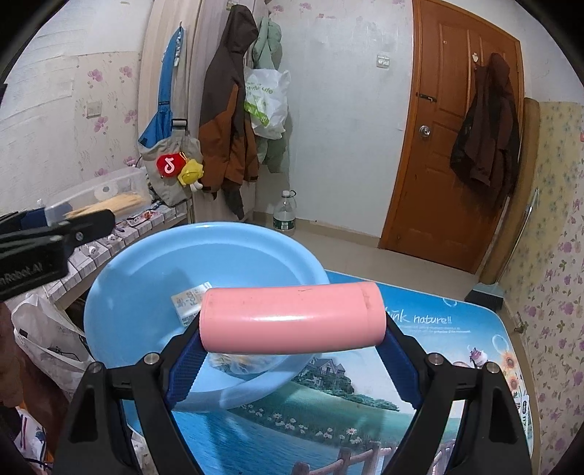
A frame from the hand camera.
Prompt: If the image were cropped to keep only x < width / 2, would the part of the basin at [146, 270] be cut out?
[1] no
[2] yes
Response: [1] no

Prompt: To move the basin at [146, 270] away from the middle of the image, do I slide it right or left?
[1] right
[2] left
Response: [2] left

